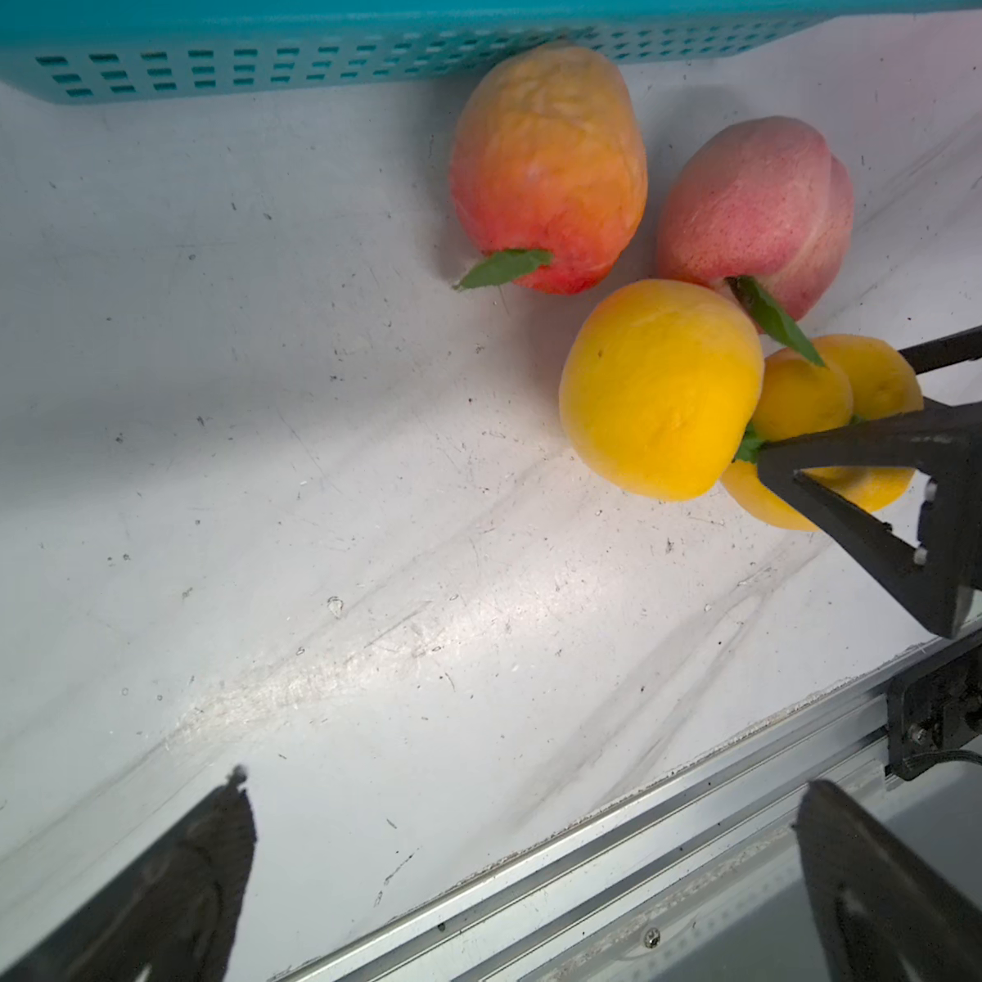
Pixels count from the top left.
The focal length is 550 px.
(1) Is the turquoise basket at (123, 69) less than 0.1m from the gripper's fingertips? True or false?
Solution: False
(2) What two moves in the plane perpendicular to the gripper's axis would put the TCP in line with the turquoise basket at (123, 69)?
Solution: 0.100m left / 0.115m up
